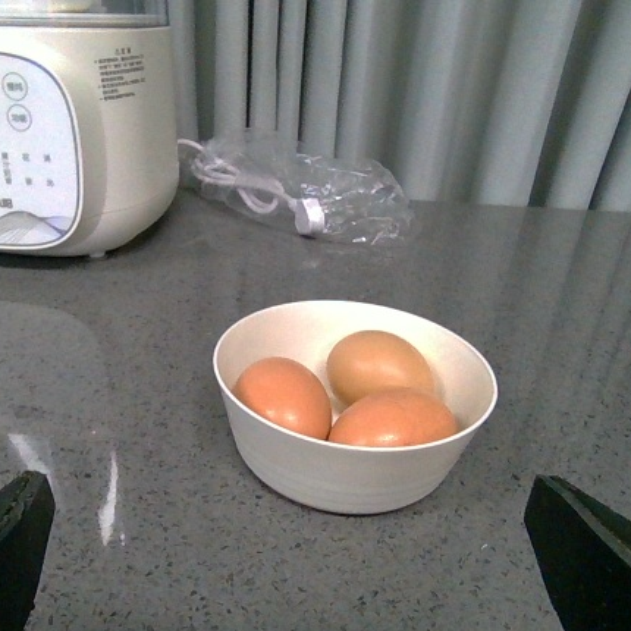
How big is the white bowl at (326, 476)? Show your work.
Physical size ≈ 10.3 cm
Edges: (226, 407), (492, 407)
Size in pixels = 492 − 226 = 266 px
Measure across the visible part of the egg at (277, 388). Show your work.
Physical size ≈ 4.2 cm
Edges: (244, 371), (331, 415)
Size in pixels = √((331 − 244)² + (415 − 371)²) = 97 px
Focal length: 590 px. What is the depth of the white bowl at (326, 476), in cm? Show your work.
Distance = focal length × physical size / size in pixels = 590 × 10.3 / 266 = 22.8 cm
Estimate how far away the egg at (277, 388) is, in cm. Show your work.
Distance = focal length × physical size / size in pixels = 590 × 4.2 / 97 = 25.5 cm
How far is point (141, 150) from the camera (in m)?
0.43
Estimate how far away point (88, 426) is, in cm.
28.4
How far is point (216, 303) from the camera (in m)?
0.41
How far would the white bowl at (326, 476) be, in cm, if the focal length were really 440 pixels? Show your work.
Distance = focal length × physical size / size in pixels = 440 × 10.3 / 266 = 17.0 cm
